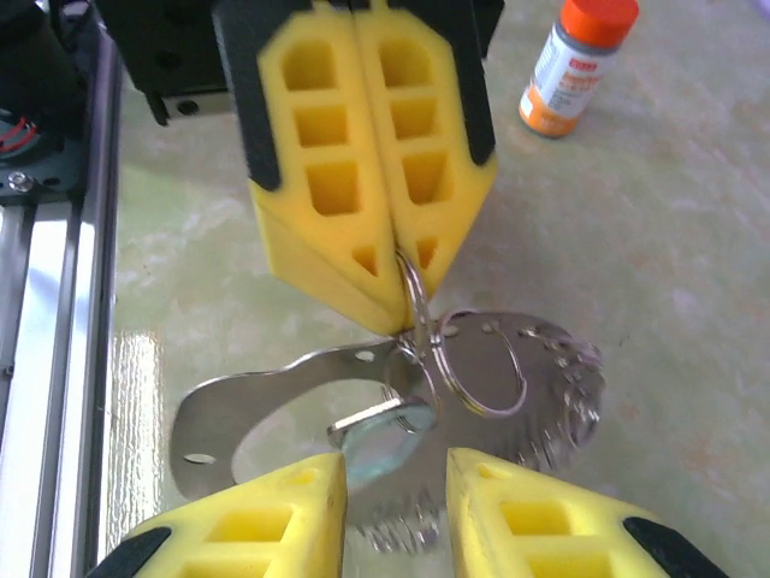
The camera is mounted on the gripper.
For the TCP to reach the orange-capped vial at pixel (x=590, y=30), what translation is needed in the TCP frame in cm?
Right 14.0 cm, up 10.1 cm and forward 30.3 cm.

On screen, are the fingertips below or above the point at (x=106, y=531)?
Above.

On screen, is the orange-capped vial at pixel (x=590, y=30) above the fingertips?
Yes.

